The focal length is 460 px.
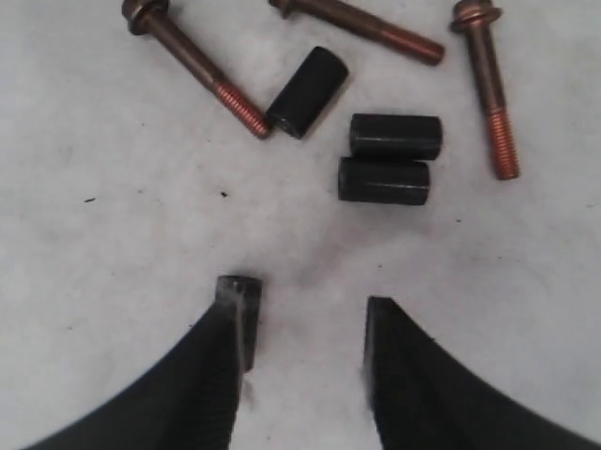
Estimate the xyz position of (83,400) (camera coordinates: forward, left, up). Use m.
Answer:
(0.182, 0.085, -0.076)

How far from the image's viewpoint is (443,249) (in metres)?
0.189

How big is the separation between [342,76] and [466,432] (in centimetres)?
13.4

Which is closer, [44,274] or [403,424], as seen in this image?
[403,424]

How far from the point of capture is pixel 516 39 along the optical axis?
0.627 ft

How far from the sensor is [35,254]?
7.13 inches

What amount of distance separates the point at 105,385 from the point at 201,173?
0.091 metres

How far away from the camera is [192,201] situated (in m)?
0.184

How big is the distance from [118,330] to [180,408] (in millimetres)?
125

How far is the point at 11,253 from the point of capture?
0.593 ft

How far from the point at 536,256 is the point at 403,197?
0.065 m

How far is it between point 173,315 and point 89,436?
123 mm

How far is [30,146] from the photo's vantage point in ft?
0.595

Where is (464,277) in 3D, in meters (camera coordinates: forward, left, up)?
(0.189, -0.066, -0.029)

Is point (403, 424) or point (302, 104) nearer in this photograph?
point (403, 424)

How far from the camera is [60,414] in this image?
182 mm

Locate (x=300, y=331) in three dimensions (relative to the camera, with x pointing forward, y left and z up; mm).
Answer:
(186, 0, -51)

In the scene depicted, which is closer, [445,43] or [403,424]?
[403,424]

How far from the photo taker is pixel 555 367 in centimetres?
19.1

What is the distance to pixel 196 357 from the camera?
0.086m

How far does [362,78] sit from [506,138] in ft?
0.197
